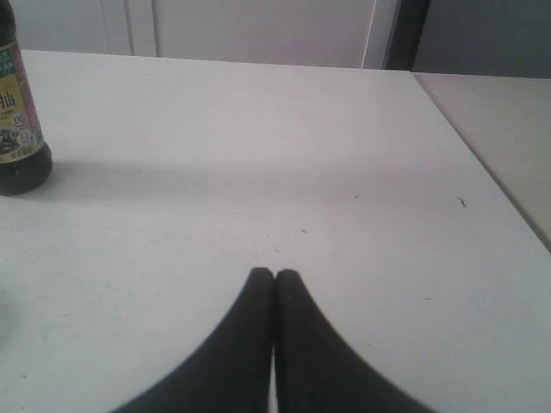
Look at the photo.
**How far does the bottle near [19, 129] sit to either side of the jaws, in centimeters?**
21.0cm to the left

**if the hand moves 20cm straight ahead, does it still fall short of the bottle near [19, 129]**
yes

